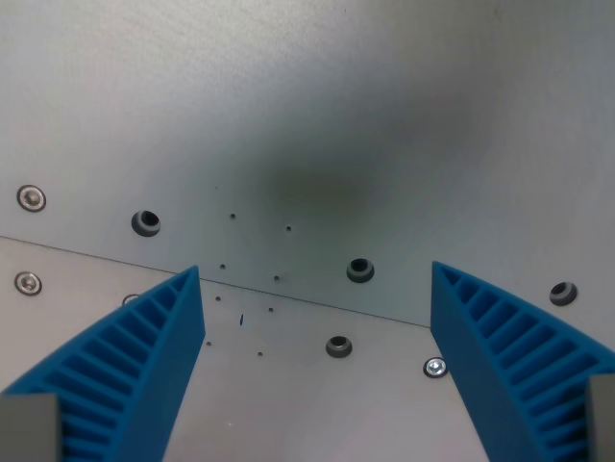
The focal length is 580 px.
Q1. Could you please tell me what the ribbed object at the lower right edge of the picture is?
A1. A blue gripper finger

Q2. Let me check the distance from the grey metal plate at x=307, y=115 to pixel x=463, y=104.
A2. about 9.1 cm

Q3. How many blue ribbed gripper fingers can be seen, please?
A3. There are two blue ribbed gripper fingers.

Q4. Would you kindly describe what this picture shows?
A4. The picture shows a gripper's two blue ribbed fingers over a grey metal surface with screws, holes and a seam running across it.

